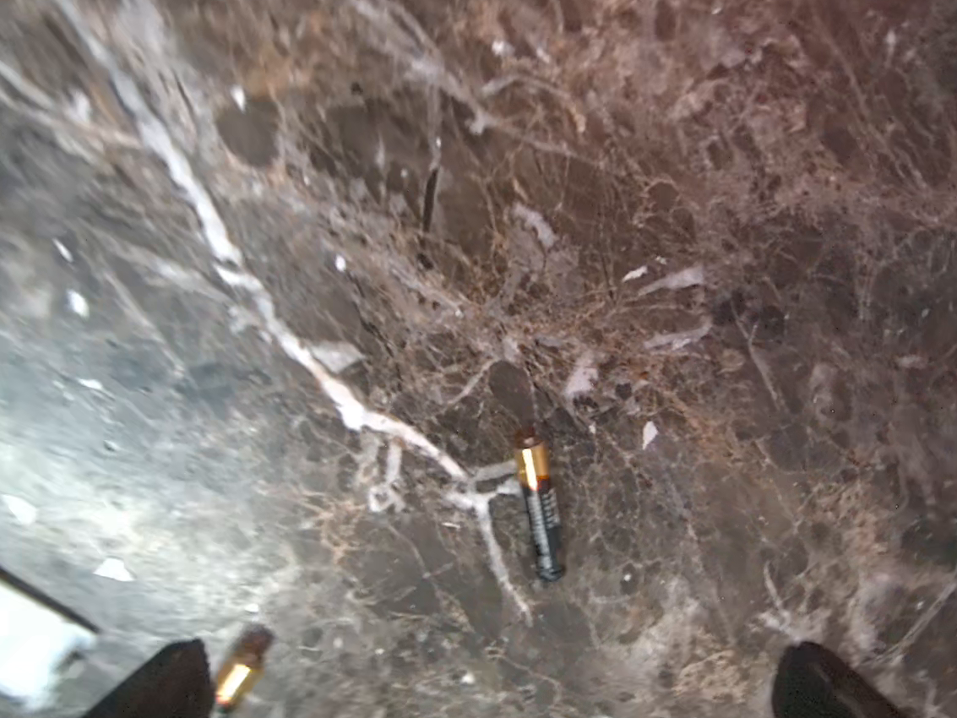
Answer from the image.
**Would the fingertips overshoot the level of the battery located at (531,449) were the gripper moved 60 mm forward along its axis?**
No.

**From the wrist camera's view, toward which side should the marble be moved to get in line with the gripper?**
right

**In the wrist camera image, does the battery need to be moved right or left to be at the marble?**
left

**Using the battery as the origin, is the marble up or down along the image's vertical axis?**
up

